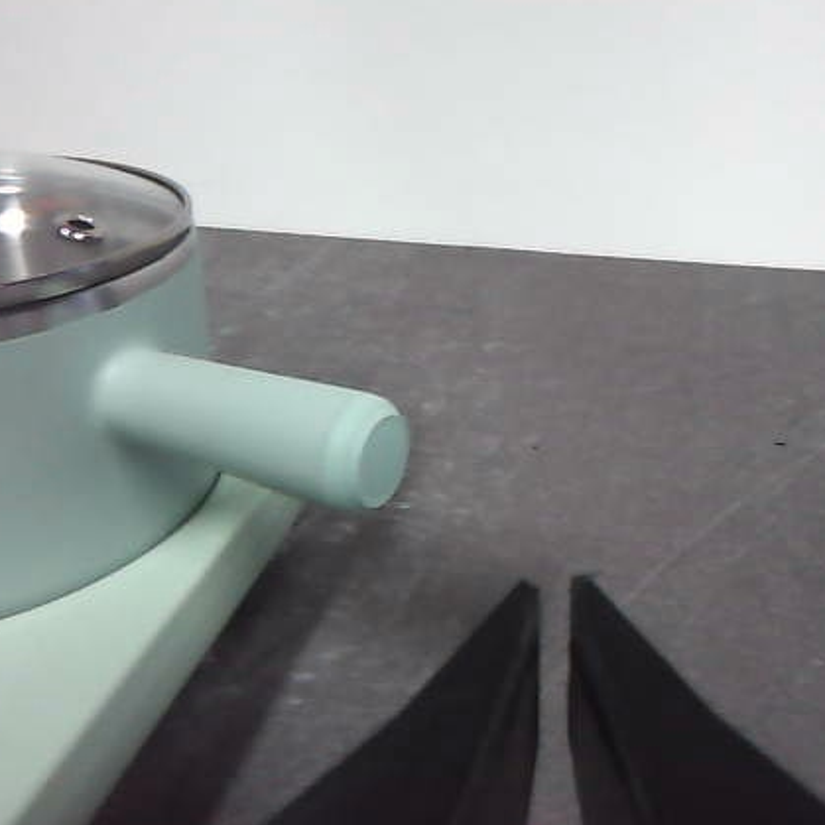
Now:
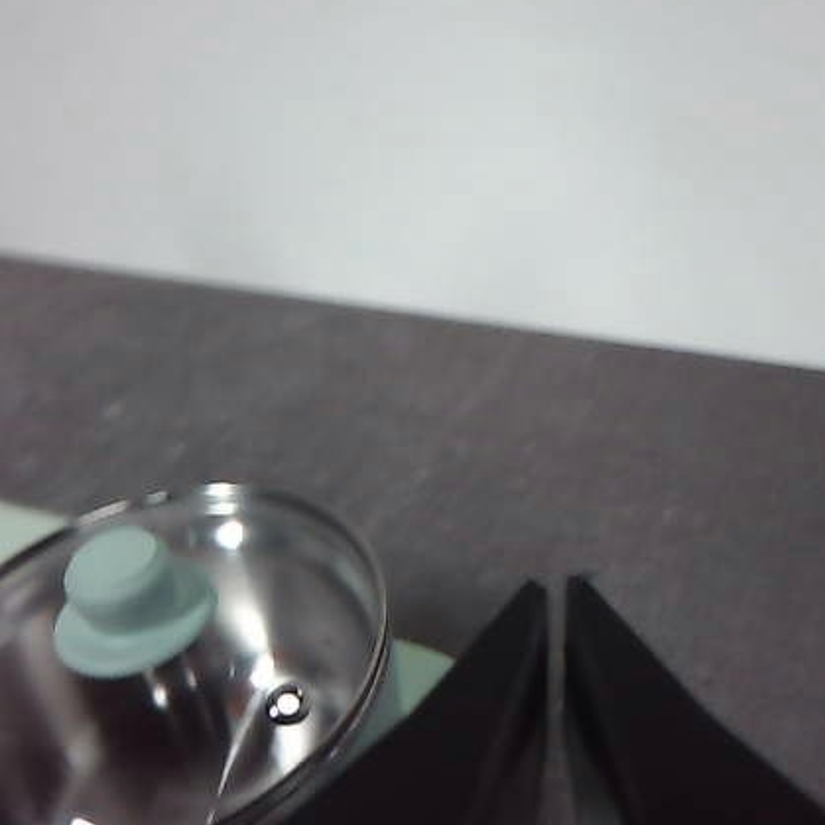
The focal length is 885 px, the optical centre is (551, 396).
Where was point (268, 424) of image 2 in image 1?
hidden
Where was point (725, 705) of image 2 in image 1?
[552, 460]
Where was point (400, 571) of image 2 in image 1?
hidden
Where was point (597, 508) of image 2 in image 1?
[417, 345]
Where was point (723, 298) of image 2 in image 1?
[533, 189]
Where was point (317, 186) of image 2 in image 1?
[110, 90]
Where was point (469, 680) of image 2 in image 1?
on the gripper
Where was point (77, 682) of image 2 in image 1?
out of view
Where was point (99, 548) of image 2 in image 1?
out of view
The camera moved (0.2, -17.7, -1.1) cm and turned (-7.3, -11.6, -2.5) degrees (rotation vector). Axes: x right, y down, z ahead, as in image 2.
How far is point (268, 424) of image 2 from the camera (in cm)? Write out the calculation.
Match in image 1: hidden, so can't triangulate
Depth ≈ 65.7 cm
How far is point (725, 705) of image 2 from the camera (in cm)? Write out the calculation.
Match in image 1: (552, 460)
Lens distortion: small
With the camera's turn undone = (552, 460) rotated by (7.3, 11.6, 2.5) degrees = (733, 351)
Shift in y = 351 - 705 = -354 px
Pixels from centre = 351 - 396 = -45 px
Depth = (focal length × move down - pixels from centre × move ahead) / shift = (885 × (-17.7) - (-45) × (-1.1)) / (-354) = (-15664.5 - 49.5) / (-354) = -15714 / (-354) = 44.4 cm
